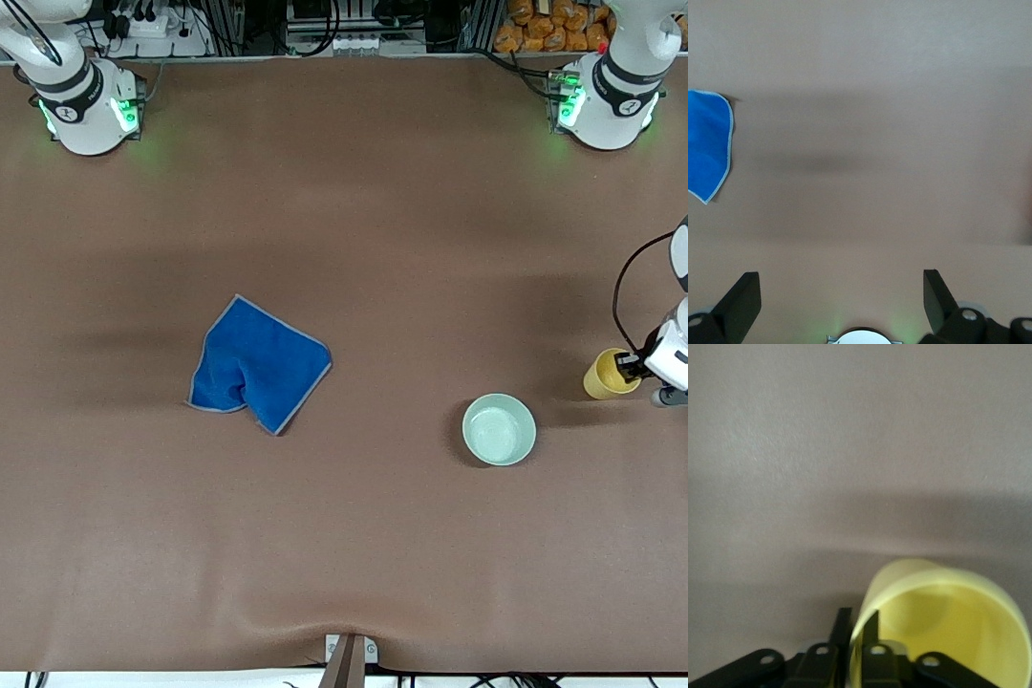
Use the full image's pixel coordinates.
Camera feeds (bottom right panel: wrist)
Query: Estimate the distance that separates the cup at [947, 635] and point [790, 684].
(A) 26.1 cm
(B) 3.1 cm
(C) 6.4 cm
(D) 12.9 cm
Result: D
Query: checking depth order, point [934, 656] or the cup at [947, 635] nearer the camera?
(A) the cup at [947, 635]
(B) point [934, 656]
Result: B
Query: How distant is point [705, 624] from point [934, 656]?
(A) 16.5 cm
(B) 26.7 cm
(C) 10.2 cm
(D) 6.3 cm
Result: A
